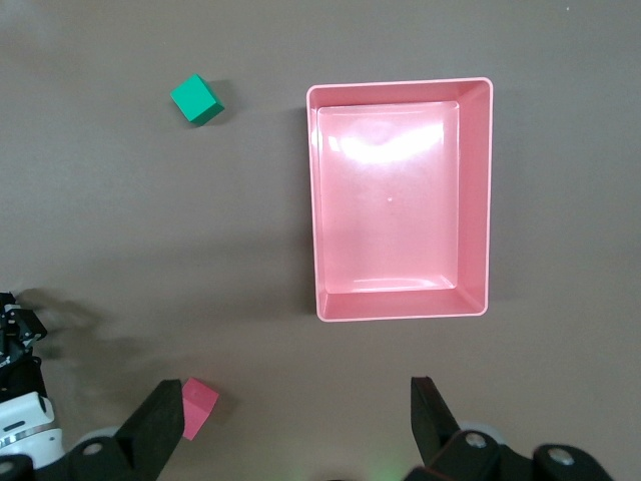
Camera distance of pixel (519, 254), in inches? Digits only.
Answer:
24.7
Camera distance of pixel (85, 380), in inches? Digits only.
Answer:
26.9
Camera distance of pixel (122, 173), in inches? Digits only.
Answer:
24.3
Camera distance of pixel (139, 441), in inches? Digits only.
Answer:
4.5
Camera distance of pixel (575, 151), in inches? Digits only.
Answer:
23.5
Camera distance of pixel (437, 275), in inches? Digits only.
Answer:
25.0
